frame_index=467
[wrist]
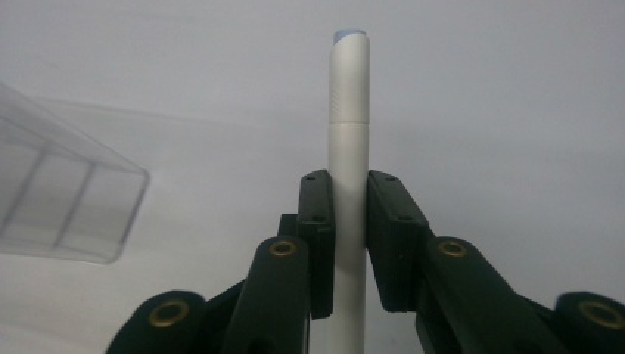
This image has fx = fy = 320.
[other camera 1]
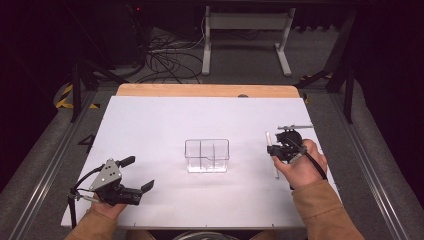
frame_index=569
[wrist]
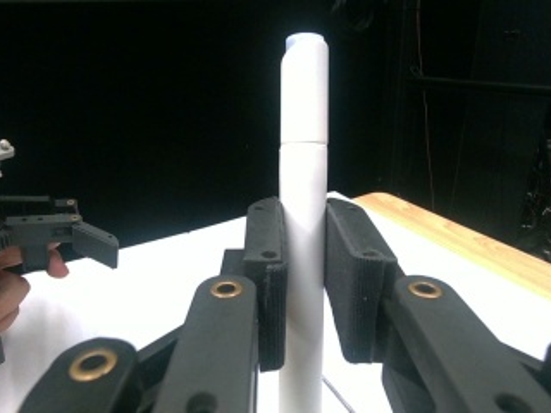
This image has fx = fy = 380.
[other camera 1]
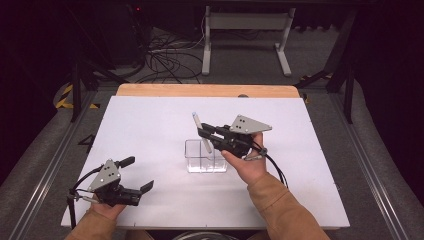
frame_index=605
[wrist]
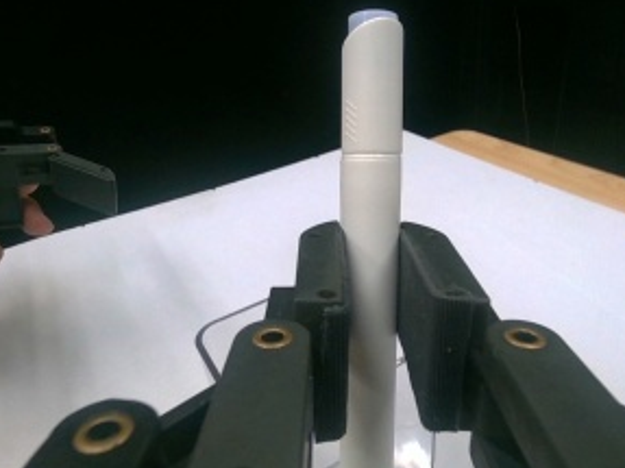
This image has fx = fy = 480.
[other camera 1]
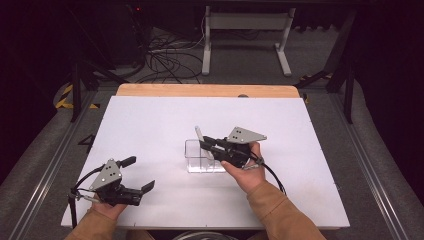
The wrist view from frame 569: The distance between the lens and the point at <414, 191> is 155.1 cm.
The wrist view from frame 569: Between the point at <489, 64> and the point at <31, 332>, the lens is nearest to the point at <31, 332>.
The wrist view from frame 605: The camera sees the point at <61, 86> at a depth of 71.7 cm.
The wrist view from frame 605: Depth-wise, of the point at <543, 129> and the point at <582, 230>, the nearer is the point at <582, 230>.
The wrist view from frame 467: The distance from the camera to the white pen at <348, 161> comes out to 8.2 cm.
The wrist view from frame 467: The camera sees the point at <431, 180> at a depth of 18.2 cm.
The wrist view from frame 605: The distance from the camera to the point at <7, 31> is 65.9 cm.
